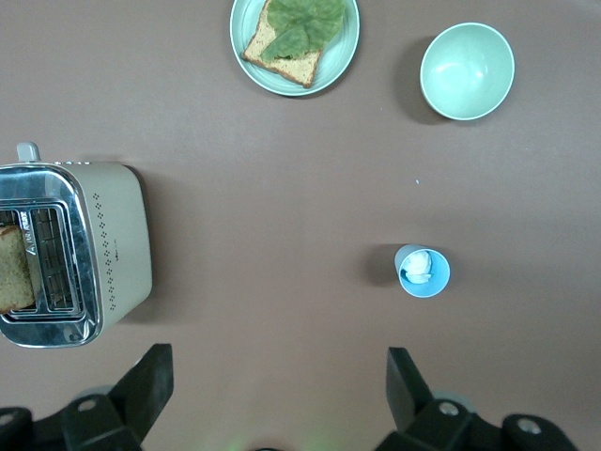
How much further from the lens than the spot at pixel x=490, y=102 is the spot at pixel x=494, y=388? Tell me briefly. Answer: The spot at pixel x=494, y=388 is 12.3 centimeters farther back.
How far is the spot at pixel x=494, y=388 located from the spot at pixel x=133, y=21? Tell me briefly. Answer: Roughly 89.9 centimeters.
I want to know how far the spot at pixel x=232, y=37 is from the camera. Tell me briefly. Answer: Roughly 55.9 centimeters.
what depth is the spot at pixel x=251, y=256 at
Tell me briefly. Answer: Maybe 64.7 centimeters.
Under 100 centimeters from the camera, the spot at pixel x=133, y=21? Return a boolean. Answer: true
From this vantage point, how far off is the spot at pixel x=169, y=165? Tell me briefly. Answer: The spot at pixel x=169, y=165 sits about 62.4 centimeters away.
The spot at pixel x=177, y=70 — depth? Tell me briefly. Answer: 59.5 centimeters from the camera.
